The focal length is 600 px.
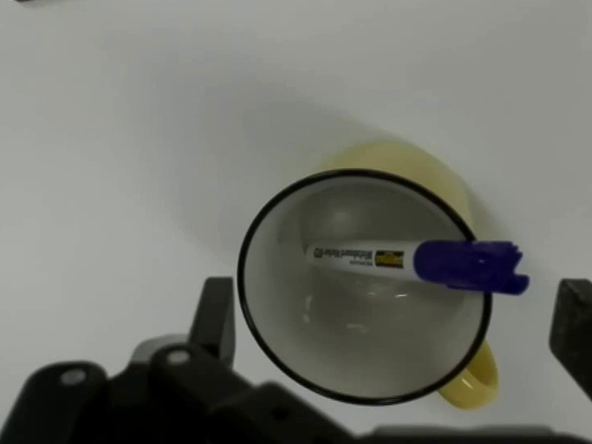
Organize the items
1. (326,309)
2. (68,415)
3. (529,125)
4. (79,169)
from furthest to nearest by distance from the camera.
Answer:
1. (79,169)
2. (326,309)
3. (529,125)
4. (68,415)

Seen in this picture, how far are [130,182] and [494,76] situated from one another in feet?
0.65

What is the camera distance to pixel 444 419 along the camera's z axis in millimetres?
334

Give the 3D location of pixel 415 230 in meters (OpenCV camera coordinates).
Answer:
(0.058, 0.004, 0.291)

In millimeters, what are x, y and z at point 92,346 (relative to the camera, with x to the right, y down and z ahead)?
(-132, 81, 383)

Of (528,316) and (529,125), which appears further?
(528,316)

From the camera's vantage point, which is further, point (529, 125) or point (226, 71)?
point (226, 71)

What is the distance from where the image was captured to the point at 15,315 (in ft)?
1.28

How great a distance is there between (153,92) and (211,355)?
224 mm

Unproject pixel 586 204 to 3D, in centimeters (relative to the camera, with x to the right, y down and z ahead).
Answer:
(13.3, -0.8, 27.7)

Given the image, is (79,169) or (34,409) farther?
(79,169)

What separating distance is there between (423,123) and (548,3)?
0.233 feet

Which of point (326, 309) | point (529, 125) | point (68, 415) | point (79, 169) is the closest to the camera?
point (68, 415)

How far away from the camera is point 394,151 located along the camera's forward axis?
0.28 m

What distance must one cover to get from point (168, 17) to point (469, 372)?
0.718 feet

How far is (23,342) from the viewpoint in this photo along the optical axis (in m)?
0.40

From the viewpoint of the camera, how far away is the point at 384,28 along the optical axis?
0.898 feet

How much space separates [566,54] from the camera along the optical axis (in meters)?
0.26

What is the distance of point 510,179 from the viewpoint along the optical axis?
0.28m

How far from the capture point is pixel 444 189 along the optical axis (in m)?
0.27

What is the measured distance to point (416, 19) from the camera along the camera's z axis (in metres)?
0.27

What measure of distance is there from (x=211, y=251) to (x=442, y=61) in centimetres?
15.8

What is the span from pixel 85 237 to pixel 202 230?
0.08 meters
